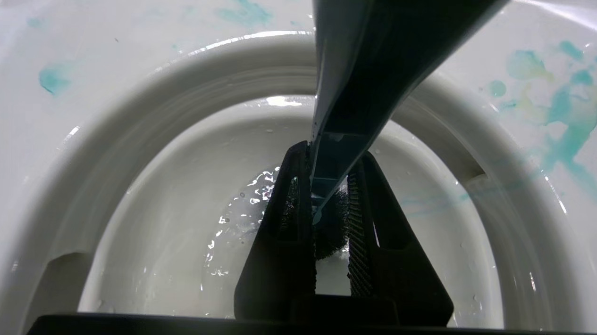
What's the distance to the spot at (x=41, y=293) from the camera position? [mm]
Approx. 172 mm.
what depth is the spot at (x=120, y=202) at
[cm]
Approx. 21 cm.
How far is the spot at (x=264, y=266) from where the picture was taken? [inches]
Approx. 3 in.
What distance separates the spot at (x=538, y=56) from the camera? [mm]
Approx. 165 mm.
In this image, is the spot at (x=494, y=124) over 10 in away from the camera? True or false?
False.
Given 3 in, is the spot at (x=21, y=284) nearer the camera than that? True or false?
False.
